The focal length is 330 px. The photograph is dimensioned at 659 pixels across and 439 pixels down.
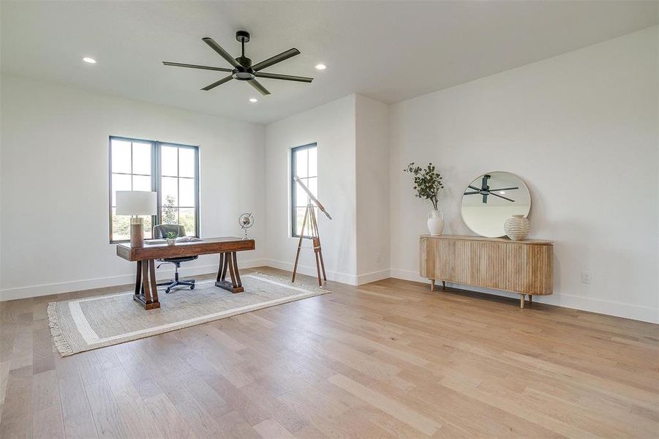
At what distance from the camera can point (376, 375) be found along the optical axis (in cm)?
212

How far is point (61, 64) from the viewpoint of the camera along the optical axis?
12.3 feet

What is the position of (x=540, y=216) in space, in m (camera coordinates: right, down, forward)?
(2.44, -0.03, 3.79)

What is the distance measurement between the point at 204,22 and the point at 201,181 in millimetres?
3208

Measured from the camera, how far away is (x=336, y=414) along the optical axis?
173cm

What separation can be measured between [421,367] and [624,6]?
339 cm

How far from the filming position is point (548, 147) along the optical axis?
12.2 feet

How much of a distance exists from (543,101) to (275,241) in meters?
4.69

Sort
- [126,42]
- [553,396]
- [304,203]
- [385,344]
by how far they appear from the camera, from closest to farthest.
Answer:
[553,396]
[385,344]
[126,42]
[304,203]

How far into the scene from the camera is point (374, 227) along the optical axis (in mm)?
5059

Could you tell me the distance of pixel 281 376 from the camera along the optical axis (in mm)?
2143

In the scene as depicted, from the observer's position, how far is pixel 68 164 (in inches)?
175

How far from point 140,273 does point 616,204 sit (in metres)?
5.30

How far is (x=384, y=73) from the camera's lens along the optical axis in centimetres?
407

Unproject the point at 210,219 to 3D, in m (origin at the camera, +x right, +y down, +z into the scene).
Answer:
(-2.11, -0.01, 5.80)

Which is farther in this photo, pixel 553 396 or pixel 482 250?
pixel 482 250

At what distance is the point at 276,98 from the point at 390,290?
10.7 ft

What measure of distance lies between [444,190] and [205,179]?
13.0 ft

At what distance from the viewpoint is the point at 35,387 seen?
2012 millimetres

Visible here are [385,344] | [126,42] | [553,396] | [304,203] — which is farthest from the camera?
[304,203]

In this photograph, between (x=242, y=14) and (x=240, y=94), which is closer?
(x=242, y=14)

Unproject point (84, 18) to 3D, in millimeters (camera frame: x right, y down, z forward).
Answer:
(-2139, -1753, 2863)

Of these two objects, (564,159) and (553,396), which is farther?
(564,159)
